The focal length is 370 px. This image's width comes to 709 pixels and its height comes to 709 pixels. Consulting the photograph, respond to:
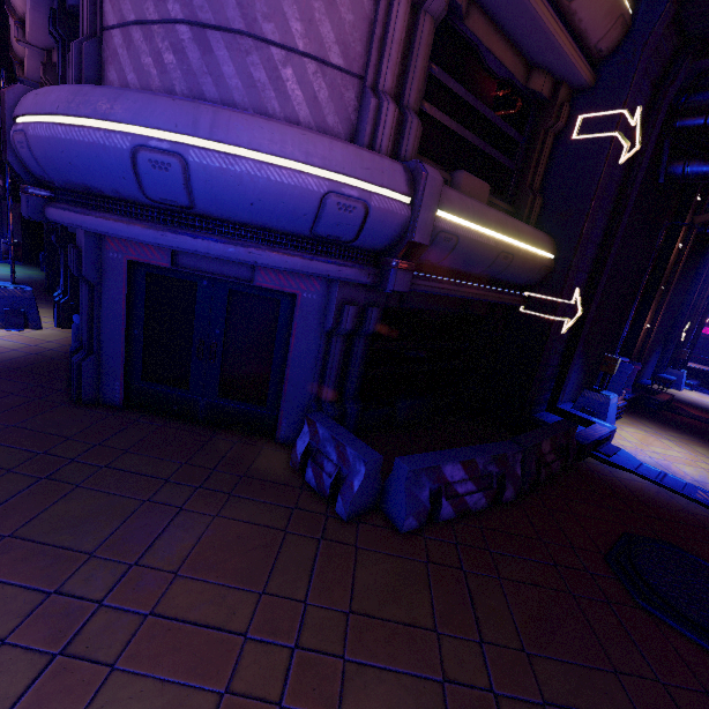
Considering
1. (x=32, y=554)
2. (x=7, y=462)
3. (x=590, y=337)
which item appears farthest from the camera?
(x=590, y=337)

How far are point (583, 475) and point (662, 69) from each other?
9210 mm

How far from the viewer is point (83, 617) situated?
3165mm

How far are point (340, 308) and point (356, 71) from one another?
3233 millimetres

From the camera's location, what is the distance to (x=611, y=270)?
36.2 feet

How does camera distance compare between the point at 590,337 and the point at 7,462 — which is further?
the point at 590,337

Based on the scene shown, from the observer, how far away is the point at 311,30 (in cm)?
472

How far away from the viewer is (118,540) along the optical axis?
3963 mm

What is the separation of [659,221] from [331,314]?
13.4 metres

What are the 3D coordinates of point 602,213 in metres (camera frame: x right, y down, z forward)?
(5.94, -3.39, 8.80)

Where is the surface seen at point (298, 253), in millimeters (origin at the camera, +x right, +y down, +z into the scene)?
(-738, -1333, 4902)

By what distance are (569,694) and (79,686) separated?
403cm

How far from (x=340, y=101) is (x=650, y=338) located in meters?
16.9

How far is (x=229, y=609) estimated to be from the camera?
11.4ft

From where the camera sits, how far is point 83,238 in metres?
5.82

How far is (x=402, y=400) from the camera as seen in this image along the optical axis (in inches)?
319

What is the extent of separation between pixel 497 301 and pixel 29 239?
24861 mm

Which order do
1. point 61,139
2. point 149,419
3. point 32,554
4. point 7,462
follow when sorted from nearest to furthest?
point 32,554, point 61,139, point 7,462, point 149,419

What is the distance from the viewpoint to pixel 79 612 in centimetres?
320

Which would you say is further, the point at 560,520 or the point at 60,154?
the point at 560,520

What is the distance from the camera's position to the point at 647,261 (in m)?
13.1

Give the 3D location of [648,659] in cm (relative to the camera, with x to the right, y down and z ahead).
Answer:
(302, 314, 374)

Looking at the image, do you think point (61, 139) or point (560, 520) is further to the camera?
point (560, 520)
